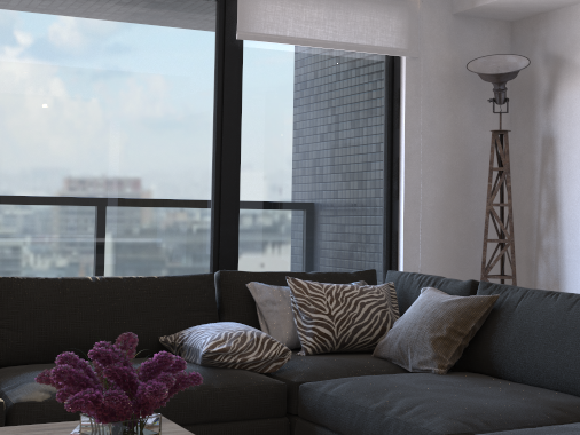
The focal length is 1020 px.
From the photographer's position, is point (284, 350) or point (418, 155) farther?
point (418, 155)

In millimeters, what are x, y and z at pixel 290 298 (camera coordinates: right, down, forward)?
(4, 337, 4303)

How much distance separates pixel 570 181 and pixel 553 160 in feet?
0.58

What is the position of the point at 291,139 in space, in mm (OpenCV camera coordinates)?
(9, -396, 5118)

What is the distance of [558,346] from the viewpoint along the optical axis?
341cm

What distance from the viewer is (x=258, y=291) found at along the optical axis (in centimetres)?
434

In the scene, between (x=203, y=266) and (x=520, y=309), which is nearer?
(x=520, y=309)

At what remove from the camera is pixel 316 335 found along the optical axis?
13.5 ft

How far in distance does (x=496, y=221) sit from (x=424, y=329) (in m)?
1.86

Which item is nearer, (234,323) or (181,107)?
(234,323)

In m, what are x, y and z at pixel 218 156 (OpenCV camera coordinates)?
(-0.34, -0.30, 4.94)

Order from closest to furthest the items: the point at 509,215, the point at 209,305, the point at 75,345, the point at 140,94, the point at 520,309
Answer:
the point at 520,309 → the point at 75,345 → the point at 209,305 → the point at 140,94 → the point at 509,215

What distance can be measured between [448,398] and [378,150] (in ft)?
7.74

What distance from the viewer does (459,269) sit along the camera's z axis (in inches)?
214

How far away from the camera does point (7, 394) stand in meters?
3.44

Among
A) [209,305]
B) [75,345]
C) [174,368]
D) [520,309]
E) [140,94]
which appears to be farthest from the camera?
[140,94]

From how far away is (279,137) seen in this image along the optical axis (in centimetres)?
509

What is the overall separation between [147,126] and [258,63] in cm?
66

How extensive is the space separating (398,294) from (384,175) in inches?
41.7

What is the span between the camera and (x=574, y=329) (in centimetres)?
337

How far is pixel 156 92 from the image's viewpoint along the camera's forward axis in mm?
4825

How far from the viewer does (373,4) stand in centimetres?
520

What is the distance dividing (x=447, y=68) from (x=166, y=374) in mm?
3535
